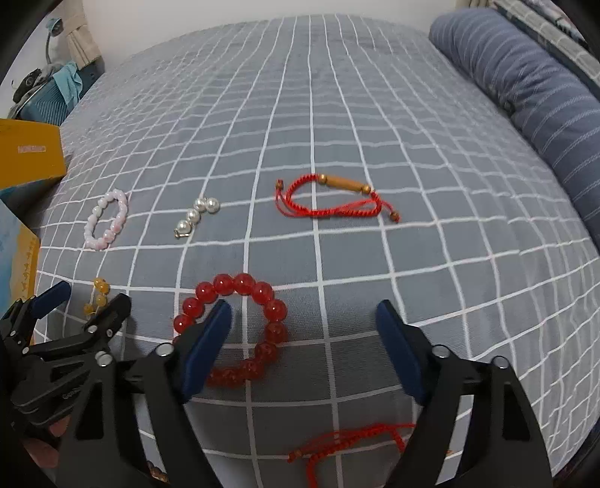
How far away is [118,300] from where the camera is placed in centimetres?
11.9

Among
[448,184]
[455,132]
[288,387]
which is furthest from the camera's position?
[455,132]

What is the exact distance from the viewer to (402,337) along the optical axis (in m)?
0.08

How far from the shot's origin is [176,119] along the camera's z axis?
0.27 meters

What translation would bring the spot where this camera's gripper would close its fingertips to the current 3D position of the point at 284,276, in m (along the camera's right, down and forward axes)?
(-0.015, -0.016, 0.018)

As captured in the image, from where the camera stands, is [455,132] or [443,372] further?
[455,132]

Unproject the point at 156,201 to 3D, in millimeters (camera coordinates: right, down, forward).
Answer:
(-143, -41, 185)

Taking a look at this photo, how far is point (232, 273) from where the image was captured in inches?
5.85

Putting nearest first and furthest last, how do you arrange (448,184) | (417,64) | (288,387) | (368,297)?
(288,387)
(368,297)
(448,184)
(417,64)

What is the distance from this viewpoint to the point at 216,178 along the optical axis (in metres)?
0.20

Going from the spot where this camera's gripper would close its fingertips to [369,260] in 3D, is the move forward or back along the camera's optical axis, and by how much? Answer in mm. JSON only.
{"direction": "forward", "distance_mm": 23}

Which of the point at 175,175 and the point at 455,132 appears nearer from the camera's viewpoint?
the point at 175,175

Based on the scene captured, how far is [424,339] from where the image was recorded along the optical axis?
0.08 m

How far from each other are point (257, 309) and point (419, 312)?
10.4 cm

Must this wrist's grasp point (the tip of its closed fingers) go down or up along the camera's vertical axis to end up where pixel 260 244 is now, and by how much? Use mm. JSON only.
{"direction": "up", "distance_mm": 37}

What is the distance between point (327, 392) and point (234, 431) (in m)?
0.06

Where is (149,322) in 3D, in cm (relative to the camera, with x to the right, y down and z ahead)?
(-10.9, 5.5, 12.8)

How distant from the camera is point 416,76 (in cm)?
37.2

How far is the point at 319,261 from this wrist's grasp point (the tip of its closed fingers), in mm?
35

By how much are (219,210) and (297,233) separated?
68mm

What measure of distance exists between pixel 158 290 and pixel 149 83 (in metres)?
0.66

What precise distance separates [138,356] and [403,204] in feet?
0.77

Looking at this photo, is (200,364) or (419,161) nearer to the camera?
(200,364)

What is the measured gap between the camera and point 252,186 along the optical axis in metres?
0.19

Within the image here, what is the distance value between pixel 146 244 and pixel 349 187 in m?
0.18

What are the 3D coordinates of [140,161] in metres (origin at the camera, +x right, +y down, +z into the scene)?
(-0.209, -0.105, 0.223)

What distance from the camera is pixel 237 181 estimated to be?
19.3 cm
